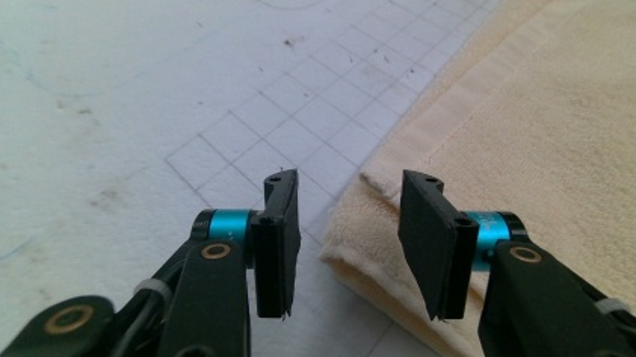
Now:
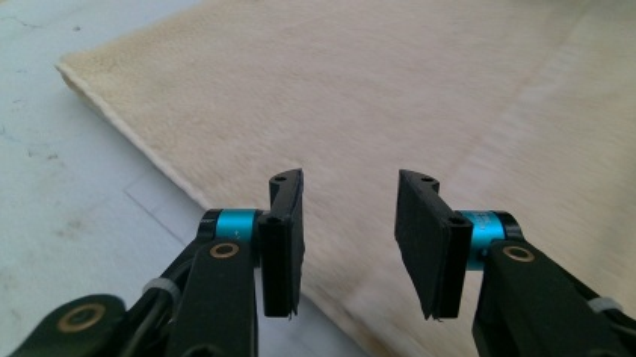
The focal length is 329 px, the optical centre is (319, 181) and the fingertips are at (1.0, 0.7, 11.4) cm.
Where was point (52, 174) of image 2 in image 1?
[84, 132]
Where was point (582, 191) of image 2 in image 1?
out of view
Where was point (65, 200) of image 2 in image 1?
[99, 164]
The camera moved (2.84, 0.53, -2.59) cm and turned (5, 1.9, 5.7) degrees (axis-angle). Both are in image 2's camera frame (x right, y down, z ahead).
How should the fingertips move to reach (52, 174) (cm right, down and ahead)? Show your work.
In image 1: (84, 132)
Lens distortion: small, but the point shifts too little to triangulate reliably
Depth ≈ 18.0 cm
Right of the camera ≈ -14.8 cm
Down from the camera ≈ -0.4 cm
From the fingertips = (right, down, depth) - fingertips = (-14.8, -0.4, 18.0) - (1.0, 0.7, 11.4) = (-15.8, -1.1, 6.6) cm
Between the fingers? no
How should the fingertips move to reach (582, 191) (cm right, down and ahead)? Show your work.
In image 1: out of view, so can't triangulate
Depth ≈ 17.6 cm
Right of the camera ≈ 14.3 cm
Down from the camera ≈ 0.5 cm
From the fingertips = (right, down, depth) - fingertips = (14.3, 0.5, 17.6) - (1.0, 0.7, 11.4) = (13.3, -0.2, 6.2) cm
Between the fingers? no
